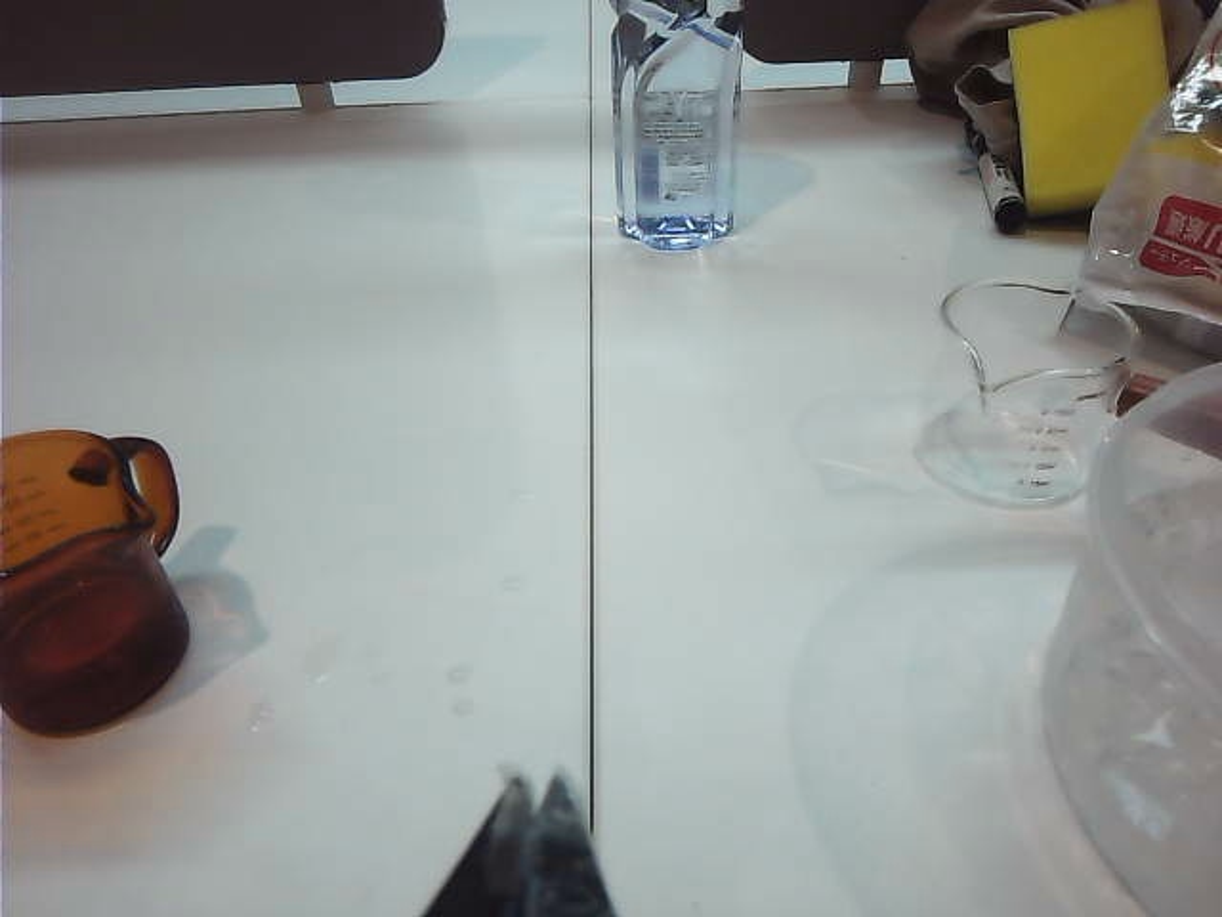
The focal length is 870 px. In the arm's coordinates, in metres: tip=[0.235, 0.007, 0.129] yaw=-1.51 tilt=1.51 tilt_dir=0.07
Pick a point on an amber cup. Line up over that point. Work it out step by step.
Amber cup: pixel (77, 583)
Where the gripper would land: below the picture
Gap right in the picture ≈ -0.129 m
Gap up in the picture ≈ 0.097 m
Picture right, in the arm's axes = (cos(yaw), sin(yaw)) = (cos(-1.51), sin(-1.51)) = (0.061, -0.998)
Picture up, in the arm's axes = (-sin(yaw), cos(yaw)) = (0.998, 0.061)
Move = gap right × picture right + gap up × picture up = -0.129 × (0.061, -0.998) + 0.097 × (0.998, 0.061) = (0.089, 0.135) m
Target = tip + move = (0.235, 0.007) + (0.089, 0.135) = (0.324, 0.142) m
Length of the move = √(0.089² + 0.135²) = 0.162 m
Lined up already (within 0.02 m)? 0.162 ≥ 0.02, so no
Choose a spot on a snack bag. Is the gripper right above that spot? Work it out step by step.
Snack bag: pixel (1165, 218)
Where the gripper would land: below the picture
Gap right in the picture ≈ 0.212 m
Gap up in the picture ≈ 0.280 m
Picture right, in the arm's axes = (cos(yaw), sin(yaw)) = (cos(-1.51), sin(-1.51)) = (0.061, -0.998)
Picture up, in the arm's axes = (-sin(yaw), cos(yaw)) = (0.998, 0.061)
Move = gap right × picture right + gap up × picture up = 0.212 × (0.061, -0.998) + 0.280 × (0.998, 0.061) = (0.292, -0.194) m
Target = tip + move = (0.235, 0.007) + (0.292, -0.194) = (0.527, -0.187) m
Length of the move = √(0.292² + (-0.194)²) = 0.351 m
Lined up (within 0.02 m)? 0.351 ≥ 0.02, so no
